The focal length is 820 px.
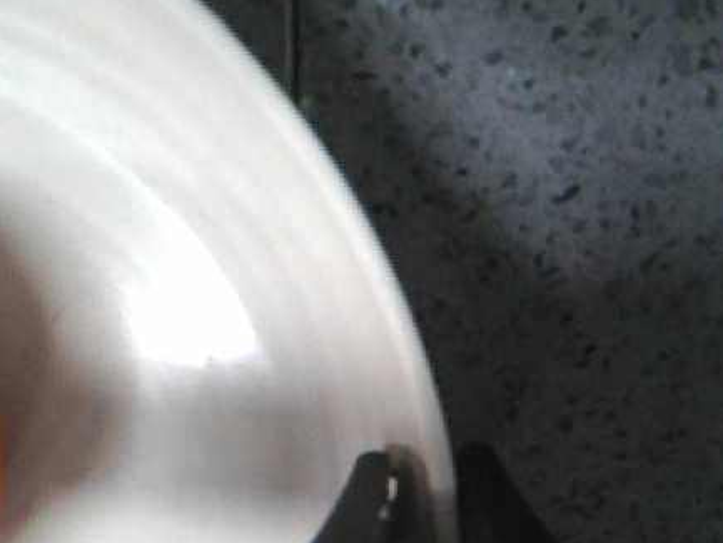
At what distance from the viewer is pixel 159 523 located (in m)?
0.137

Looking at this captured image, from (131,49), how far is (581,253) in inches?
2.82

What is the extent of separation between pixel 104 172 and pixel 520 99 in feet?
0.209

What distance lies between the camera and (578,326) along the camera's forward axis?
0.127 meters

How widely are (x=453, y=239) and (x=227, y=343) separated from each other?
39 mm

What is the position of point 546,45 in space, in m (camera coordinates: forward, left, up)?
(0.121, -0.027, 0.033)

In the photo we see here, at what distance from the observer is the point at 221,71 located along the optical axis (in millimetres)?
113

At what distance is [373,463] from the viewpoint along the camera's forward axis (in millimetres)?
109

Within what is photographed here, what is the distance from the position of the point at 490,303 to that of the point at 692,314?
0.031 meters

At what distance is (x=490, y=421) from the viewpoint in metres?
0.132

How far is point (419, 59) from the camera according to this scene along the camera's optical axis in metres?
0.124

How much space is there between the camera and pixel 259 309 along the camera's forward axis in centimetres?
12.8

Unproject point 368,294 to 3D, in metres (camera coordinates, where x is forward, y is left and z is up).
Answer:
(0.114, -0.001, -0.003)

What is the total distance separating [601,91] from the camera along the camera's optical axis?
12.1 centimetres

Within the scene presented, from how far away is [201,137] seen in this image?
12.0 cm

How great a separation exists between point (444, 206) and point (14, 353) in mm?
73

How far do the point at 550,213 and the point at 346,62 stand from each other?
1.52 inches

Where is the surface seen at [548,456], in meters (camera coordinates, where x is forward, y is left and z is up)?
(0.131, -0.030, -0.030)
